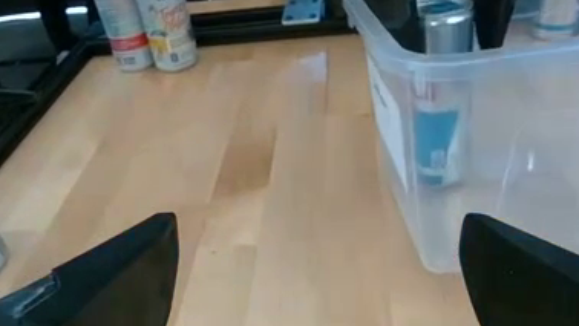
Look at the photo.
Can you tell me whether the point at (x=244, y=245) or the point at (x=538, y=225) is closer to the camera? Answer in a sentence. Answer: Depth-wise, of the point at (x=244, y=245) and the point at (x=538, y=225), the nearer is the point at (x=538, y=225).
Estimate how far from the lens the point at (x=451, y=147) is. A rough figure will do. Answer in a sentence. Answer: Along the camera's viewing axis, the point at (x=451, y=147) is 252mm out.
quick check: the point at (x=392, y=210) or the point at (x=541, y=262) closer to cam? Answer in a sentence. Answer: In the comparison between the point at (x=392, y=210) and the point at (x=541, y=262), the closer to the camera is the point at (x=541, y=262).
quick q: the point at (x=255, y=250) under 200mm from the cam? Answer: nope
If I'm looking through this camera, how far away is the point at (x=176, y=296)? A rough figure will do. Answer in a sentence. Answer: The range from the camera to the point at (x=176, y=296) is 346mm.
The point at (x=451, y=147) from the point at (x=392, y=210), distance? A rough figure will do. Tell me briefly. Answer: The point at (x=451, y=147) and the point at (x=392, y=210) are 143mm apart.
